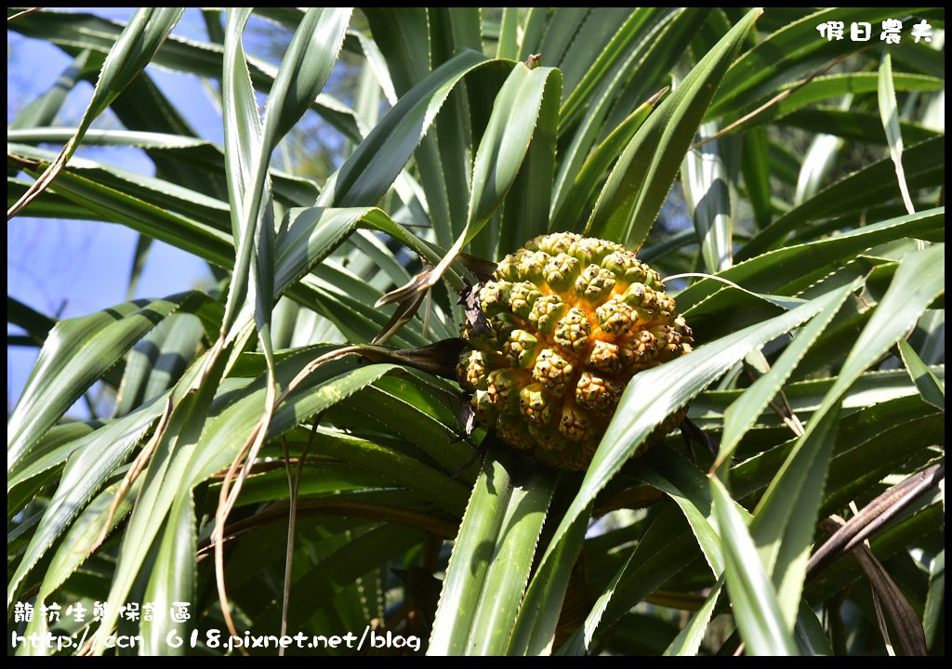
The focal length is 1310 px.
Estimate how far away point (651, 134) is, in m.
1.097
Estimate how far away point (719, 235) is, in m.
1.303
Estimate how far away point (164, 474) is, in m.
0.926
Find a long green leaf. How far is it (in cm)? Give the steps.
Position in the image: (662, 149)
Edge pixels: (606, 238), (753, 9)
Size in the image = sqrt((753 - 606)^2 + (238 - 9)^2) = 272 px
Real size ≈ 22.7 cm
Depth = focal length * real size / size in the image = 1310 * 22.7 / 272 = 109.3 cm
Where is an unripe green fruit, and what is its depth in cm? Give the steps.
Position in the image: (567, 345)
Edge pixels: (507, 441), (627, 249)
Size in the image = sqrt((627 - 507)^2 + (441 - 249)^2) = 226 px
Real size ≈ 17.2 cm
Depth = focal length * real size / size in the image = 1310 * 17.2 / 226 = 99.7 cm
